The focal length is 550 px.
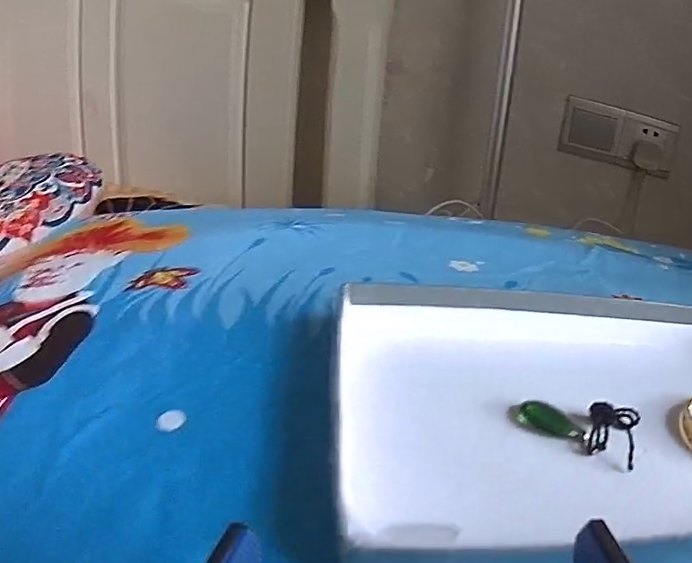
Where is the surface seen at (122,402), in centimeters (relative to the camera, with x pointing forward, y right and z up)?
(25.6, -11.3, -5.5)

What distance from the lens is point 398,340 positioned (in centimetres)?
29.4

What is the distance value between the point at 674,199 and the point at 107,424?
824 mm

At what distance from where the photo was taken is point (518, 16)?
0.634m

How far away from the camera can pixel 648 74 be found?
68.9 centimetres

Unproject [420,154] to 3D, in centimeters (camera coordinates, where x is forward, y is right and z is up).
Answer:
(83.2, 11.0, 19.7)

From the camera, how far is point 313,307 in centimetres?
34.2

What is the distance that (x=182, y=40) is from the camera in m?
0.791

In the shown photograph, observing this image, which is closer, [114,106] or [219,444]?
[219,444]

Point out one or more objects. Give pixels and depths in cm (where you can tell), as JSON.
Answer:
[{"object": "black cord", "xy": [601, 417]}, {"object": "blue cartoon-print bedspread", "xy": [107, 521], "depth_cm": 19.2}]

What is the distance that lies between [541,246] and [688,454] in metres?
0.246

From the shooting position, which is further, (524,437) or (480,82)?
(480,82)

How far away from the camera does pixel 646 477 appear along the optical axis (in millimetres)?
212

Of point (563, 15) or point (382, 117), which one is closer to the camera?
point (563, 15)

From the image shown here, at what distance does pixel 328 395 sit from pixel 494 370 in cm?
8.7

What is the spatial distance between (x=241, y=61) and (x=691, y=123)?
2.214 feet

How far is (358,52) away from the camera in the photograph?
0.723 meters

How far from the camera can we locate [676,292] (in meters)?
0.400
